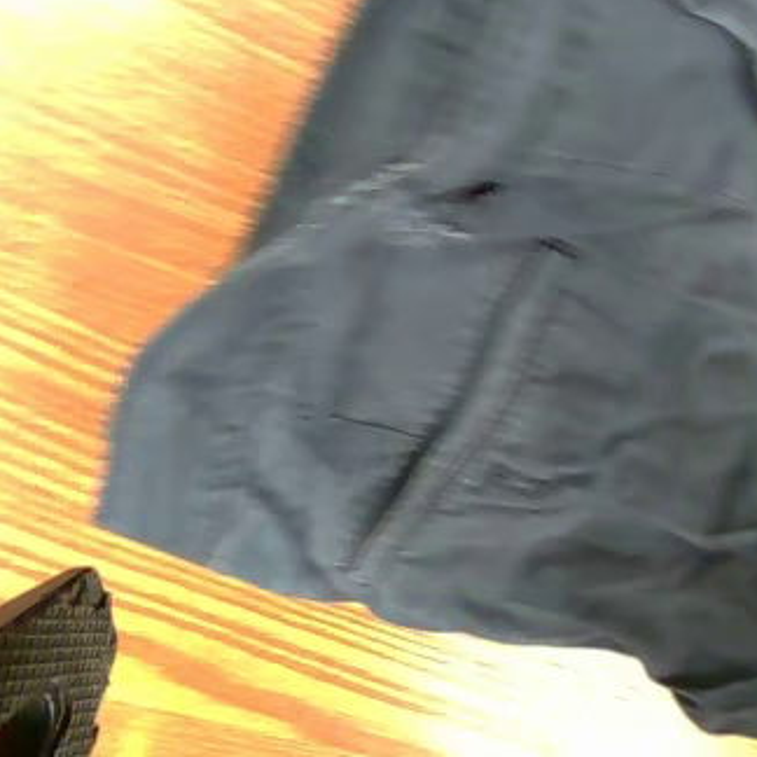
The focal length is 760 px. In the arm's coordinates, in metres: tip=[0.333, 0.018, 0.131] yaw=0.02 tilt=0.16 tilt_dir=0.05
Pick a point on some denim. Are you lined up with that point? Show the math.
Denim: at (695, 325)
Spot straight below the gripper: (405, 239)
Offset right in the picture ≈ 0.095 m
Offset up in the picture ≈ -0.034 m
Picture right, in the arm's axes = (cos(yaw), sin(yaw)) = (cos(0.02), sin(0.02)) = (1.000, 0.020)
Picture up, in the arm's axes = (-sin(yaw), cos(yaw)) = (-0.020, 1.000)
Move = offset right · picture right + offset up · picture up = 0.095 · (1.000, 0.020) + (-0.034) · (-0.020, 1.000) = (0.096, -0.032) m
Goal = tip + move = (0.333, 0.018) + (0.096, -0.032) = (0.429, -0.014) m
Distance to move = √(0.096² + (-0.032)²) = 0.101 m
Lined up (within 0.02 m)? 0.101 ≥ 0.02, so no
